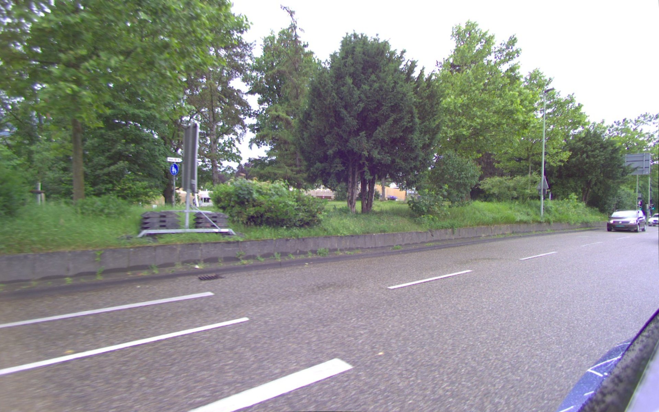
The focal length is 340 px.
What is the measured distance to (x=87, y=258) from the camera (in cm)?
670

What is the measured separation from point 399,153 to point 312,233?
505 cm

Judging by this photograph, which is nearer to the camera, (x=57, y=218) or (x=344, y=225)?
(x=57, y=218)

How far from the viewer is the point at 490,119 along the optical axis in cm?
1648

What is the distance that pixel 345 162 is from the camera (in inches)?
586

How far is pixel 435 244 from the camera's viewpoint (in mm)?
13251

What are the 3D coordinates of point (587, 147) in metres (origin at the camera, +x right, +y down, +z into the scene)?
(24.65, -4.95, 32.05)

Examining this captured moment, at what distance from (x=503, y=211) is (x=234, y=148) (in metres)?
34.8

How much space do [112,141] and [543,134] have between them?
29424mm

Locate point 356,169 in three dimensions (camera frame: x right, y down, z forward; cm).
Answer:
(130, -130, 1404)

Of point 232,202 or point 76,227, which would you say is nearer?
point 76,227

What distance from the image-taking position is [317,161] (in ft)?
44.1

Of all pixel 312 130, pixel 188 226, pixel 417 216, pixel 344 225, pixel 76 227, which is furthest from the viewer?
pixel 417 216

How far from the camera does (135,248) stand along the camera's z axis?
7.23 metres

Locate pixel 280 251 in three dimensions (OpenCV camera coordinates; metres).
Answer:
(-1.25, 1.33, 9.46)

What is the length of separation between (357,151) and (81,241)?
8.71 m

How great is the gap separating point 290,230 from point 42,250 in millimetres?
5696

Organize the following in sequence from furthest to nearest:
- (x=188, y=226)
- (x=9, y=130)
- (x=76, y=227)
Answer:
(x=9, y=130), (x=188, y=226), (x=76, y=227)

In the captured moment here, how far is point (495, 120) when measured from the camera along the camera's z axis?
646 inches

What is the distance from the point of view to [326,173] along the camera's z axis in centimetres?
1583

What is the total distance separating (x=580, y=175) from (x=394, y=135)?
2971cm

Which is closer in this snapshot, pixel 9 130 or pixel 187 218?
pixel 187 218

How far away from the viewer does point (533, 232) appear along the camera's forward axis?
1945 cm
